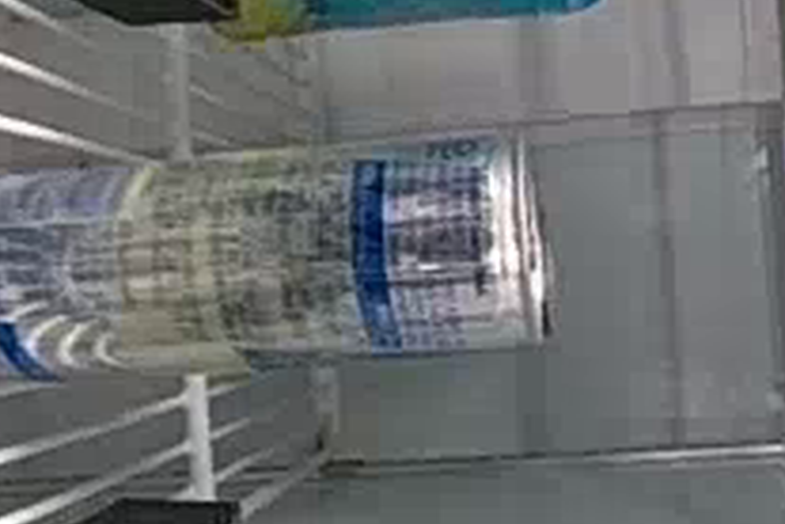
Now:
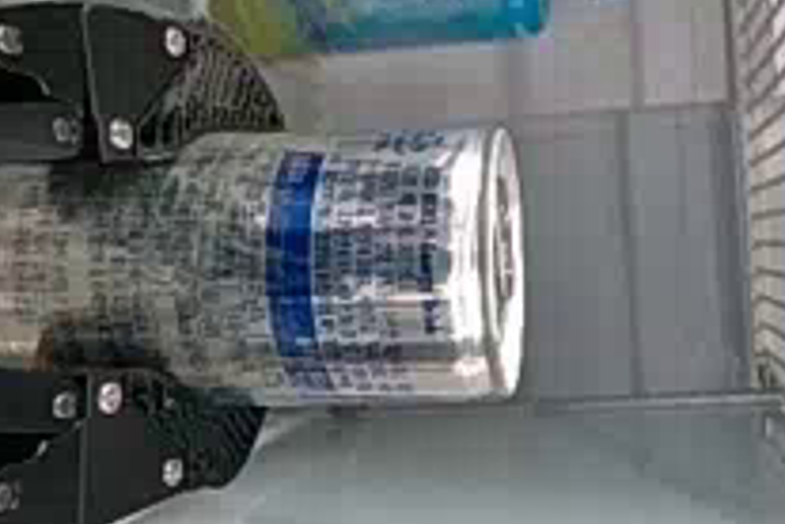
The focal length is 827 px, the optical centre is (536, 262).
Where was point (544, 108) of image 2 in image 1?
[570, 105]
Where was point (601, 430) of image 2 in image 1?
[657, 489]
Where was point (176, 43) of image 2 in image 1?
moved
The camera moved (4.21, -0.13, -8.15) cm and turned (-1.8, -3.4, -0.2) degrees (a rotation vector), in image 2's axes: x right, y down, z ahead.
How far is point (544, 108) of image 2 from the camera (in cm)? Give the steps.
In image 1: (570, 105)
Lens distortion: small
Without the rotation = (570, 105) rotated by (1.8, 3.4, 0.2) degrees = (620, 77)
Shift in x = 620 - 544 = 76 px
Pixels from centre = 620 - 536 = 84 px
Depth = (focal length * move right - pixels from centre * move ahead) / shift = (827 * 4.21 - 84 * (-8.15)) / 76 = (3481.67 - (-684.6)) / 76 = 4166.27 / 76 = 54.8 cm
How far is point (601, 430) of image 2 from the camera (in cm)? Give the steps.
In image 1: (657, 489)
Lens distortion: small
Without the rotation = (657, 489) rotated by (1.8, 3.4, 0.2) degrees = (706, 464)
Shift in x = 706 - 601 = 105 px
Pixels from centre = 706 - 536 = 170 px
Depth = (focal length * move right - pixels from centre * move ahead) / shift = (827 * 4.21 - 170 * (-8.15)) / 105 = (3481.67 - (-1385.5)) / 105 = 4867.17 / 105 = 46.4 cm
